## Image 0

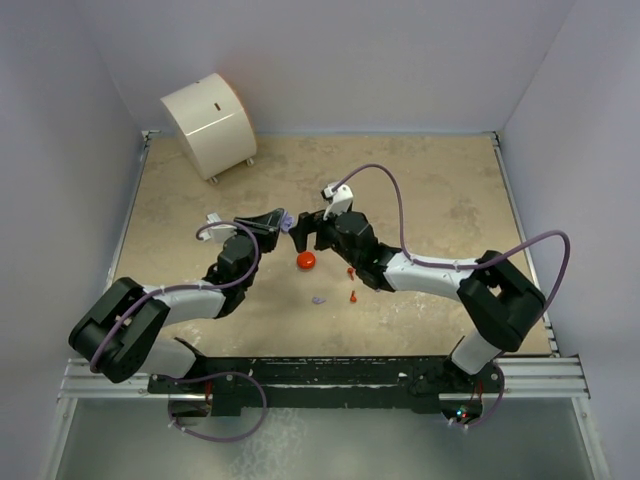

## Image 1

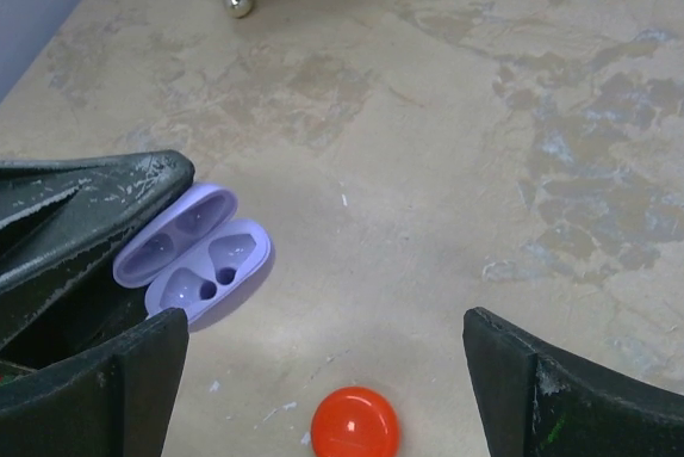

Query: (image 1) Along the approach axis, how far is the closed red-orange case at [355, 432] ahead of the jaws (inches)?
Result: approx. 0.3 inches
